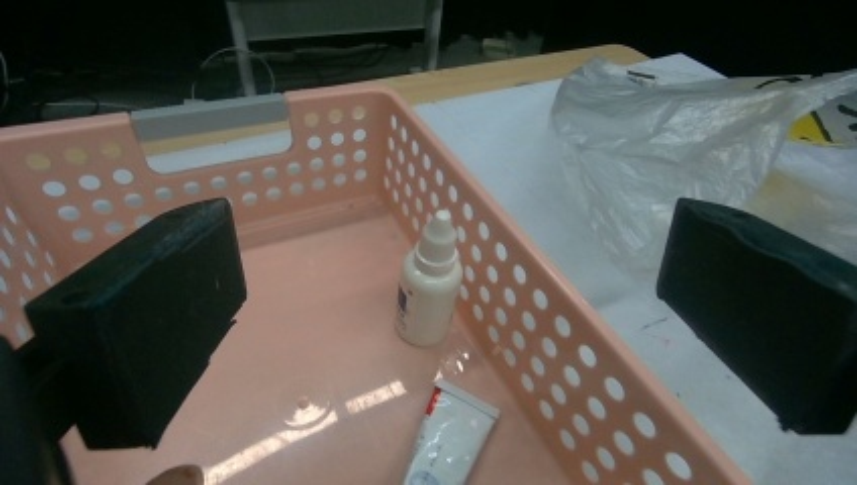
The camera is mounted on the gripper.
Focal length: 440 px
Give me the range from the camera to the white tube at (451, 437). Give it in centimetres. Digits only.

20

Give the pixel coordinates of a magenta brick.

magenta brick not visible

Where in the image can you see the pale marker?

no pale marker in view

